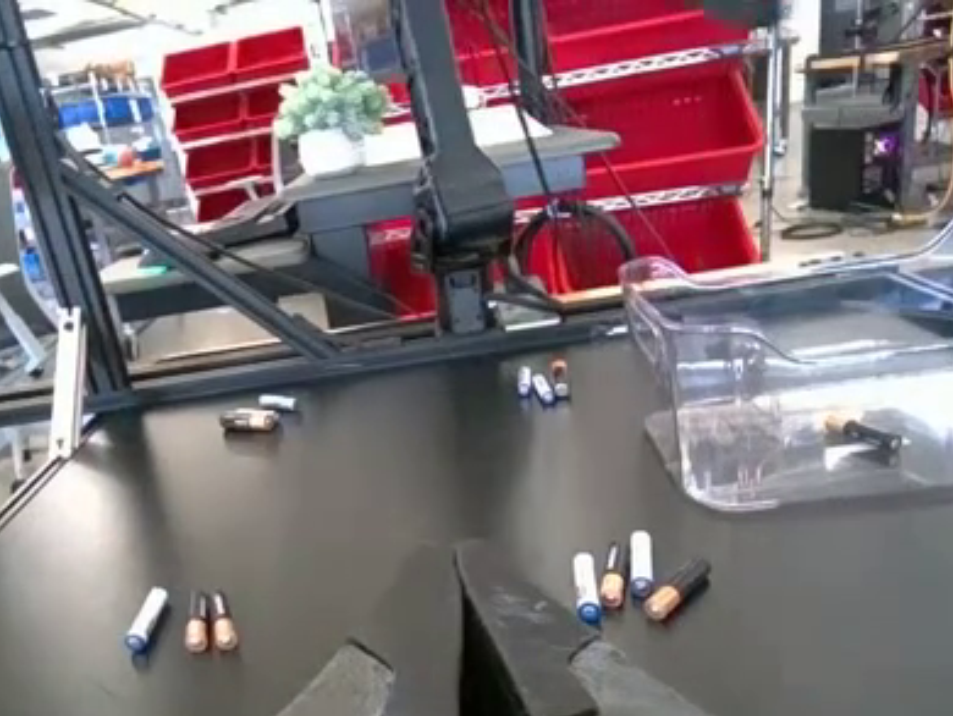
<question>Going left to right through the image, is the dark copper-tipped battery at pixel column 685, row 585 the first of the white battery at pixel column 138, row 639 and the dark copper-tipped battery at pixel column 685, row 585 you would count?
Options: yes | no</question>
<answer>no</answer>
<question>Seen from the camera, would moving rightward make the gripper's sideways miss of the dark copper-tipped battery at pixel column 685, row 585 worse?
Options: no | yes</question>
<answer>no</answer>
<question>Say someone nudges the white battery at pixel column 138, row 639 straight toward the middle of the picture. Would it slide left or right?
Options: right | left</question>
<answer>right</answer>
